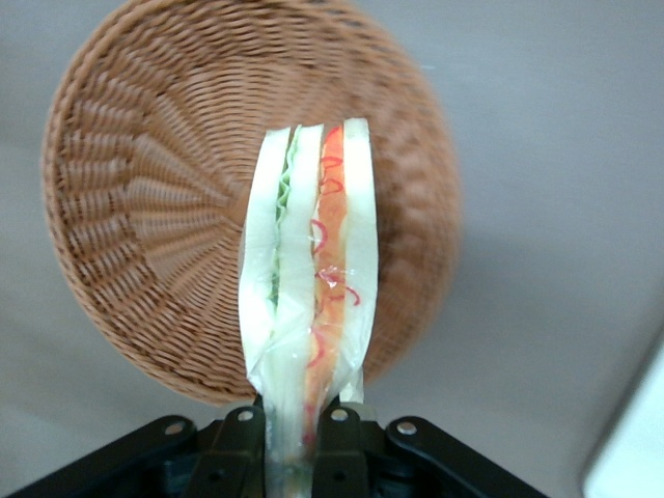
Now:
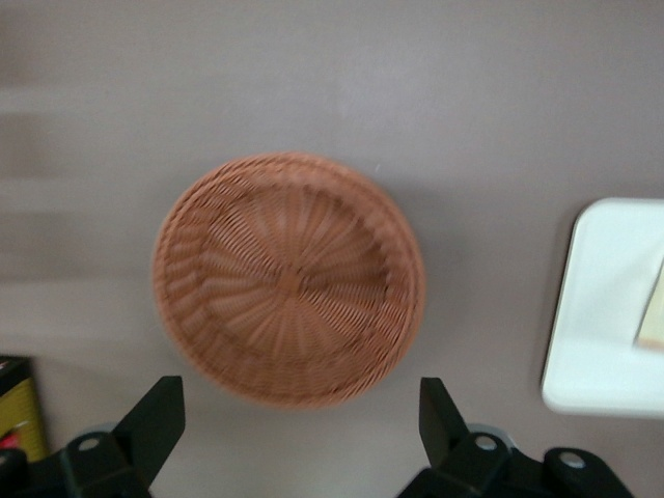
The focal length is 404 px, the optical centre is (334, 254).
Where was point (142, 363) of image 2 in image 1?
[30, 277]
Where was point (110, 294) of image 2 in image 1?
[8, 166]
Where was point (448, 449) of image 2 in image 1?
on the gripper
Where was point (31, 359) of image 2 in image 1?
out of view
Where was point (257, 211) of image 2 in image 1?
[231, 90]
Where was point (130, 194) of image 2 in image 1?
[63, 24]
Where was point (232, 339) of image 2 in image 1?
[150, 277]
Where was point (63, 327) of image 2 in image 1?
out of view
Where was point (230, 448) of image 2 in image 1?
[117, 431]
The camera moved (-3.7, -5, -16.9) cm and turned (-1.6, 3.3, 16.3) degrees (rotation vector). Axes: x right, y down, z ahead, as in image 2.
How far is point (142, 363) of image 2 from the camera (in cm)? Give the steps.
Same point in image 1: (30, 277)
Lens distortion: small
Corrected for the turn = (30, 277) rotated by (1.6, -3.3, -16.3) degrees = (12, 358)
Parallax in x = 12 - 142 = -130 px
Pixels from centre = 12 - 334 = -322 px
Depth = (focal length * move right - pixels from centre * move ahead) / parallax = (404 * (-3.7) - (-322) * (-16.9)) / (-130) = (-1494.8 - 5441.8) / (-130) = -6936.6 / (-130) = 53.4 cm
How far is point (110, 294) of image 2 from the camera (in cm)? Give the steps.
Same point in image 1: (8, 166)
Lens distortion: small
Corrected for the turn = (8, 166) rotated by (1.6, -3.3, -16.3) degrees = (-48, 253)
Parallax in x = -48 - 110 = -158 px
Pixels from centre = -48 - 334 = -382 px
Depth = (focal length * move right - pixels from centre * move ahead) / parallax = (404 * (-3.7) - (-382) * (-16.9)) / (-158) = (-1494.8 - 6455.8) / (-158) = -7950.6 / (-158) = 50.3 cm
